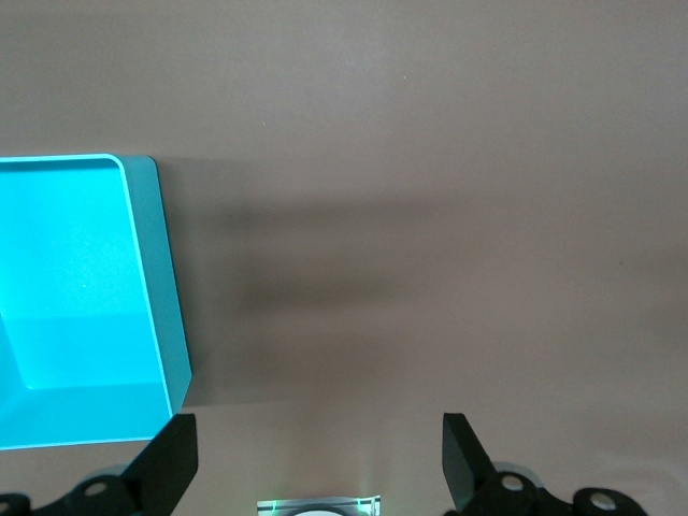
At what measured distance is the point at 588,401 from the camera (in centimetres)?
62.7

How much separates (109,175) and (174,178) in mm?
76

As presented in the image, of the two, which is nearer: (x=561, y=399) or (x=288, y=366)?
(x=288, y=366)

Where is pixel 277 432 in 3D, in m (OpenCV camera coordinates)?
(-0.103, 0.252, 0.615)

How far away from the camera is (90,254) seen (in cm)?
51.4

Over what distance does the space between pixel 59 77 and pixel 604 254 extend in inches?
27.09

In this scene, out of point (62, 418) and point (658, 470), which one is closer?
point (62, 418)

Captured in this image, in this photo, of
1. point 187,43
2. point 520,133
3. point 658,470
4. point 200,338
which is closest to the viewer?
point 187,43

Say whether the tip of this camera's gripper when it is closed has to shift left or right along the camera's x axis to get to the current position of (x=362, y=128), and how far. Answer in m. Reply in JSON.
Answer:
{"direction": "right", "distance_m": 0.028}

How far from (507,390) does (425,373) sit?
0.431ft

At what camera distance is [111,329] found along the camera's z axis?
0.549 m

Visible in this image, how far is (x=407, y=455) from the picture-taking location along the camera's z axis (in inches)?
25.26

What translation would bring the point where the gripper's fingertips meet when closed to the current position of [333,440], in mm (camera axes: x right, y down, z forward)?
(-10, 205, 461)

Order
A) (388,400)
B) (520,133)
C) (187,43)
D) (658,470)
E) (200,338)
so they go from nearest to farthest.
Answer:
(187,43) < (520,133) < (200,338) < (388,400) < (658,470)

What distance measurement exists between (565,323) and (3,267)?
29.15 inches

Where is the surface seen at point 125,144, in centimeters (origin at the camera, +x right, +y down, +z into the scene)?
(-25.4, -13.5, 47.3)

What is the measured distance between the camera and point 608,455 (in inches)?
26.16

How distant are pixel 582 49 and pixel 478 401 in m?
0.476

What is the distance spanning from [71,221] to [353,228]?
1.121 ft

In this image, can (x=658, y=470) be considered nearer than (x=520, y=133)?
No

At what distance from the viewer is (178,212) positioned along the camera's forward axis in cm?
50.1

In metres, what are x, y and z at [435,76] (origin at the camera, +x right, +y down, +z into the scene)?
(0.100, -0.209, 0.467)

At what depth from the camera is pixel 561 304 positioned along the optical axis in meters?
0.570

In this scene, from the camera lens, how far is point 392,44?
45.4 cm

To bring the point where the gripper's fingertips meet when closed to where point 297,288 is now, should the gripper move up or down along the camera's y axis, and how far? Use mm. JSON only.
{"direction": "up", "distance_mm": 29}

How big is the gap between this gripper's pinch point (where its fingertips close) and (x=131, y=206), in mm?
337

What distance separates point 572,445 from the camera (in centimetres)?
65.4
